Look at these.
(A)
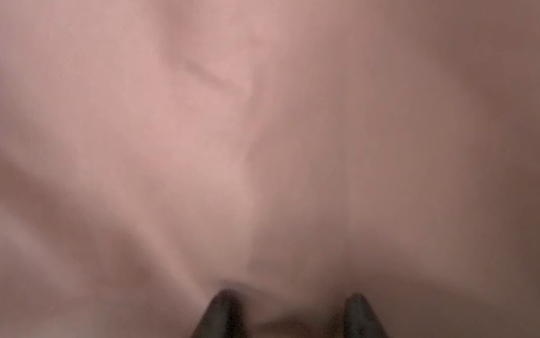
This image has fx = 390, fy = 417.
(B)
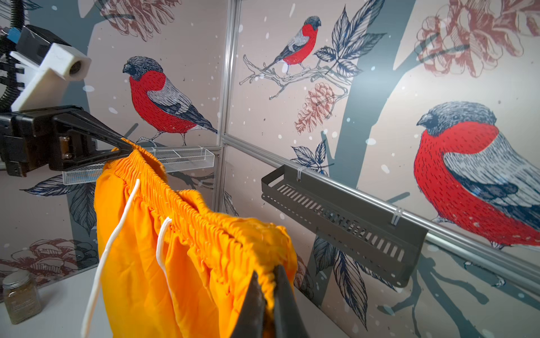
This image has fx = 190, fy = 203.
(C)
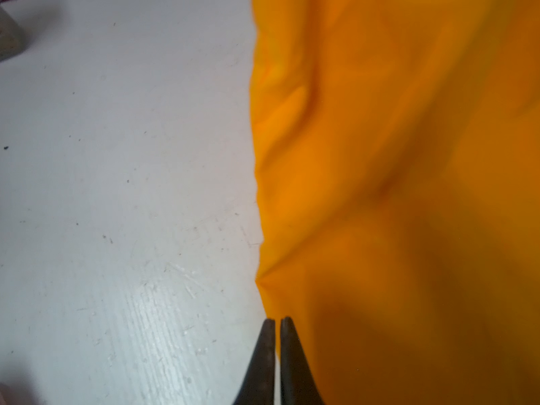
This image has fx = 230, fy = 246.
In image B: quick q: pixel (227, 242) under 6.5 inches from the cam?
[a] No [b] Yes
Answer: b
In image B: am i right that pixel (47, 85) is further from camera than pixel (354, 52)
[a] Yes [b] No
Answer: b
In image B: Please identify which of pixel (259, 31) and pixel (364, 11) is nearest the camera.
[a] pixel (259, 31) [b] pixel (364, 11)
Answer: b
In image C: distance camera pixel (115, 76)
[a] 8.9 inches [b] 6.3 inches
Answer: a
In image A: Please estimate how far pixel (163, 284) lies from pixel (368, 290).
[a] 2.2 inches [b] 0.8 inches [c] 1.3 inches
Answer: a
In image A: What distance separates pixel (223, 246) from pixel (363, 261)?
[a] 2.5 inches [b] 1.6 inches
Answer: b
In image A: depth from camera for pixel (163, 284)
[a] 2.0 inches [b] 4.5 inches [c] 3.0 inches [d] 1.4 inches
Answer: b
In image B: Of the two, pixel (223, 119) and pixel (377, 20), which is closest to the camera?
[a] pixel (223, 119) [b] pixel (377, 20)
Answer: b
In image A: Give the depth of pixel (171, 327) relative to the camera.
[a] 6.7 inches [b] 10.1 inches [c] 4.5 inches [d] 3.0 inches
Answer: c
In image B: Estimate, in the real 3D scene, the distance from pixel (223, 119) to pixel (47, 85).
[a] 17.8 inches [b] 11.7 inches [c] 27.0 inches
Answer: c
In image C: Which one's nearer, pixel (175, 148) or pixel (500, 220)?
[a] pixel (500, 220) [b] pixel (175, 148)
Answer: a
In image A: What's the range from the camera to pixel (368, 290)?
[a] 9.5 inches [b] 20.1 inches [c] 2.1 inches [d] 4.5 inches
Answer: d
